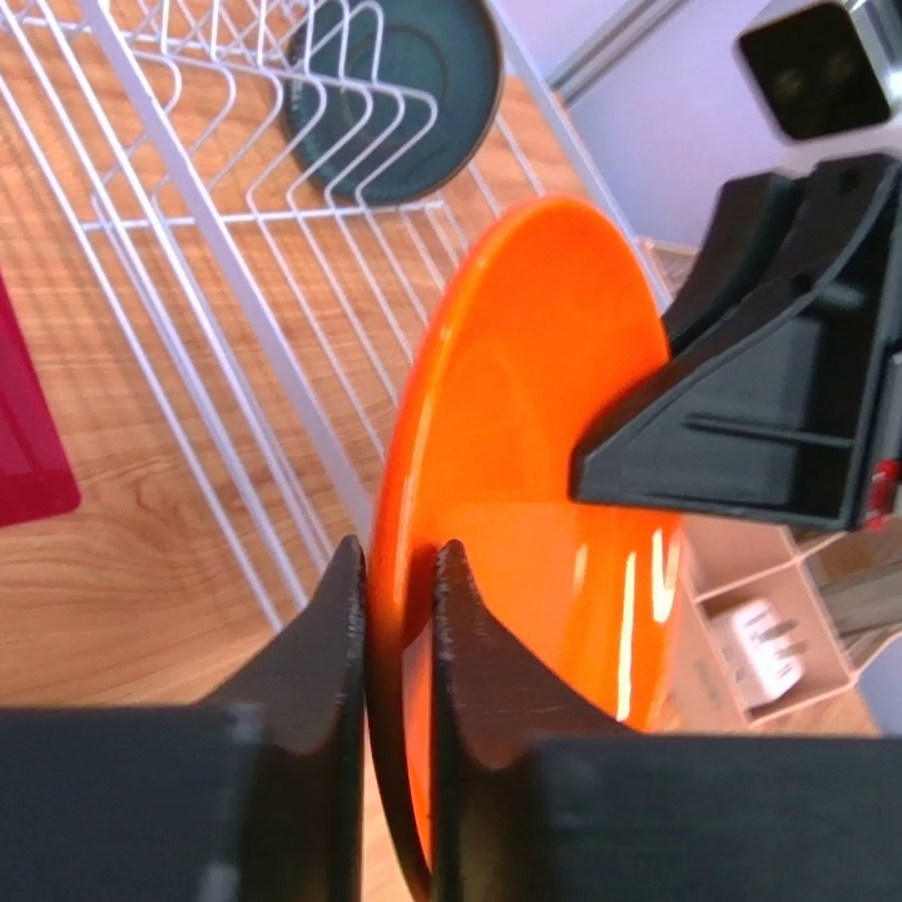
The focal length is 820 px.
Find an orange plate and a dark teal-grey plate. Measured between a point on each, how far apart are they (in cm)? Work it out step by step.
Orange plate: at (514, 432), depth ~ 18.1 cm
Dark teal-grey plate: at (461, 78), depth ~ 46.6 cm
Difference across the image ~ 21.3 cm
Depth difference = 46.6 - 18.1 = 28.5 cm
Total distance = sqrt(difference across the image**2 + depth difference**2) = sqrt(21.3**2 + 28.5**2) = 35.6 cm
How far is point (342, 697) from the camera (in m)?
0.080
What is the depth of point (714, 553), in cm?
56.6
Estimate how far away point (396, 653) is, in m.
0.096
